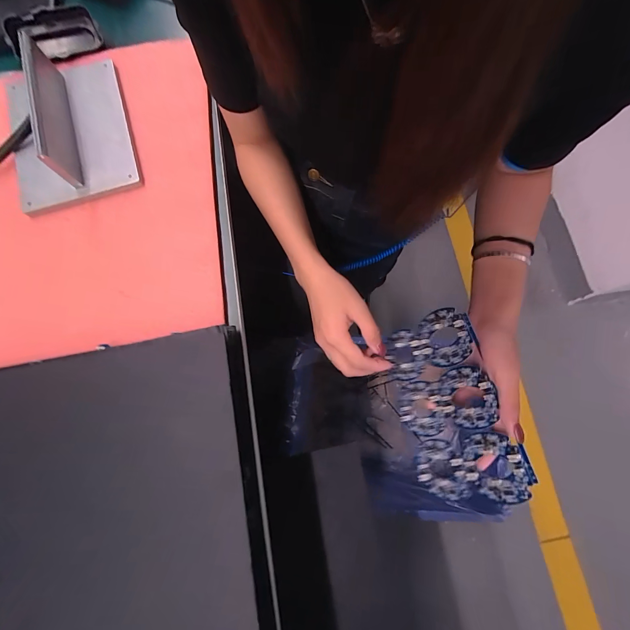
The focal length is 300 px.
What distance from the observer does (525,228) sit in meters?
0.329

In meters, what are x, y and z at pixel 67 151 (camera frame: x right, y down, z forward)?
(-0.292, -0.195, 0.373)

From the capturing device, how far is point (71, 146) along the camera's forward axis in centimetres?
38.0

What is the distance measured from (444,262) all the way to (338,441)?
718 millimetres

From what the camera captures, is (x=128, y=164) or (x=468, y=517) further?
(x=468, y=517)

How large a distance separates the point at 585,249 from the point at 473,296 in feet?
3.160

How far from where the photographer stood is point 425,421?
0.365 meters

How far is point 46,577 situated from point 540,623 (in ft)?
3.903

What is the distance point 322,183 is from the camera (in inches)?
16.86

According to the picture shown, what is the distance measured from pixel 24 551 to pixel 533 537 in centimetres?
120.2

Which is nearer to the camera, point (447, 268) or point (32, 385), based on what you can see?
point (32, 385)

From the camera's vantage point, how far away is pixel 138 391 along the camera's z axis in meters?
0.409

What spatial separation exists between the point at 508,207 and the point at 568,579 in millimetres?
1202

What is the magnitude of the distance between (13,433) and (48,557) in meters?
0.121

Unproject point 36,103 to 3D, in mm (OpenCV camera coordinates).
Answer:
(-305, -234, 347)

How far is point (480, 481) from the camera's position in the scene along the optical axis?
1.012ft

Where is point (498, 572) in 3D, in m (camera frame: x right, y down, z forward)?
(0.550, 0.767, 0.872)

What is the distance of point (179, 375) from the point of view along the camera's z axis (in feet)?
1.481

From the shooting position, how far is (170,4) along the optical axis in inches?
19.74

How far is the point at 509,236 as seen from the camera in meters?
0.335

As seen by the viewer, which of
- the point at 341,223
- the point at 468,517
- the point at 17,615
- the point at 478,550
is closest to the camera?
the point at 17,615

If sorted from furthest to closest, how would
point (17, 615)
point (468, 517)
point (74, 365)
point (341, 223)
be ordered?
point (468, 517)
point (341, 223)
point (74, 365)
point (17, 615)

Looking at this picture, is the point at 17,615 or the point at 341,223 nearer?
the point at 17,615
